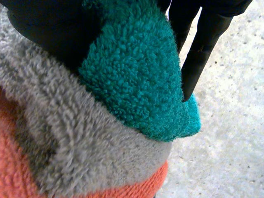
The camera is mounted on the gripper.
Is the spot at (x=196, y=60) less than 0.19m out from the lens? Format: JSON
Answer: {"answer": true}
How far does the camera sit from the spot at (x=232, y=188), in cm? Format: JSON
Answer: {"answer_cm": 46.3}
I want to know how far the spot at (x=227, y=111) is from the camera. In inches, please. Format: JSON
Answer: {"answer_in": 19.1}
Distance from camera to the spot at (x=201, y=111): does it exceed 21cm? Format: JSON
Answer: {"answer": true}
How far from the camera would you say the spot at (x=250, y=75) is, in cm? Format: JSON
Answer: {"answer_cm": 49.0}
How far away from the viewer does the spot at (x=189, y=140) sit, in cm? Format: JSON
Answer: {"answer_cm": 48.7}
